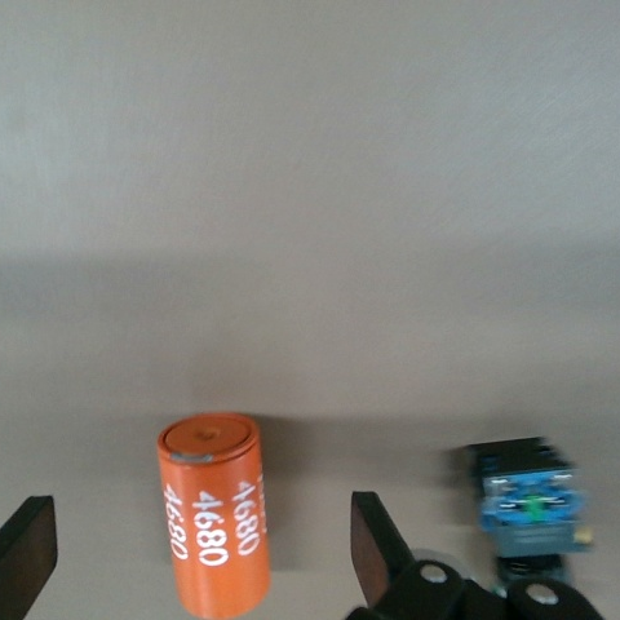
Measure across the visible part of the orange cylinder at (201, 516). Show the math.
Actual size ≈ 4.4 cm
Opposite edges: (166, 520), (265, 511)
Size in pixels = √((265 − 166)² + (520 − 511)²) = 99 px
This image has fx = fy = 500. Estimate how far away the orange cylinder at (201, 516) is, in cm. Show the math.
Depth = focal length × actual size ÷ size in pixels = 500 × 4.4 ÷ 99 = 22.2 cm
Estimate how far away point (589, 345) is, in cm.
21.3
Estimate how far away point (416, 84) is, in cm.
19.8
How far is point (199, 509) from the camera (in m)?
0.209
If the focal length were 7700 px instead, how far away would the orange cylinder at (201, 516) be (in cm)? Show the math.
Depth = focal length × actual size ÷ size in pixels = 7700 × 4.4 ÷ 99 = 342.2 cm
